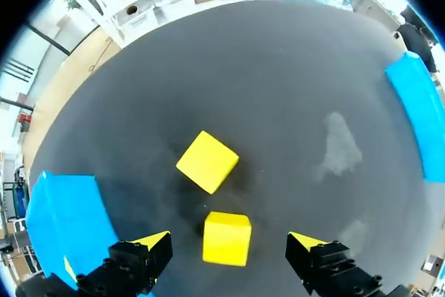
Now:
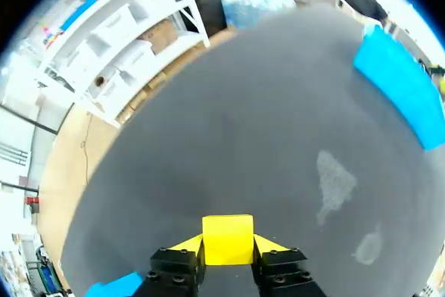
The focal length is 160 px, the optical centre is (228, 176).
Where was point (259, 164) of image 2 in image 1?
[273, 93]
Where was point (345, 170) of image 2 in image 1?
[353, 140]
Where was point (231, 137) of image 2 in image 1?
[253, 62]
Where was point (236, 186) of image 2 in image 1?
[242, 102]
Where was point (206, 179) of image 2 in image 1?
[213, 87]
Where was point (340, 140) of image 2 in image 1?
[355, 114]
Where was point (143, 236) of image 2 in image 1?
[120, 133]
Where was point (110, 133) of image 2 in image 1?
hidden
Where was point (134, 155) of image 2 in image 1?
[147, 55]
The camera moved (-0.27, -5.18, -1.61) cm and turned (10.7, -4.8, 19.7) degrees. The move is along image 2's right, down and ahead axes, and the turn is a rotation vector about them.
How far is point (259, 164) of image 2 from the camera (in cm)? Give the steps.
Match in image 1: (273, 93)
Lens distortion: too large to triangulate
Depth by eye: about 15.5 cm
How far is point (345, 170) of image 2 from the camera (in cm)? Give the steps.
Match in image 1: (353, 140)
Lens distortion: too large to triangulate
Depth by eye: about 14.1 cm
